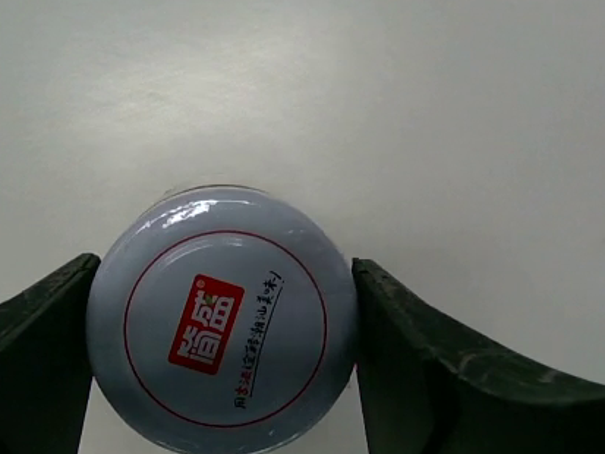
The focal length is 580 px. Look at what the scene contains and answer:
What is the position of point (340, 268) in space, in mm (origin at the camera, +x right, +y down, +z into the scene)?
(8, 9, 126)

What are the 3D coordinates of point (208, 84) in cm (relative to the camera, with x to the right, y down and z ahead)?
(-4.6, -6.9, 27.5)

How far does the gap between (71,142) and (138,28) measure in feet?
0.212

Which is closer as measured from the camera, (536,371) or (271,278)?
(536,371)

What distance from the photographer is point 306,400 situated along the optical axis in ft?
0.414

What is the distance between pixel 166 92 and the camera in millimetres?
273

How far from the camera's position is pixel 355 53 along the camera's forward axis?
0.922ft

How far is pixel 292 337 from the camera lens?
123 mm

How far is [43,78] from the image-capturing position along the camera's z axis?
266 millimetres

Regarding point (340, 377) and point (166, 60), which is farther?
point (166, 60)

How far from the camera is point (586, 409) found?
0.152 ft

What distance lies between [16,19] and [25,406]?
0.765 ft

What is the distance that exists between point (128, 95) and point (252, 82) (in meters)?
0.061

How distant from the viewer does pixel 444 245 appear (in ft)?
0.963

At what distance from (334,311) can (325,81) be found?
180 mm

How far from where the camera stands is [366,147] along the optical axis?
0.285 metres
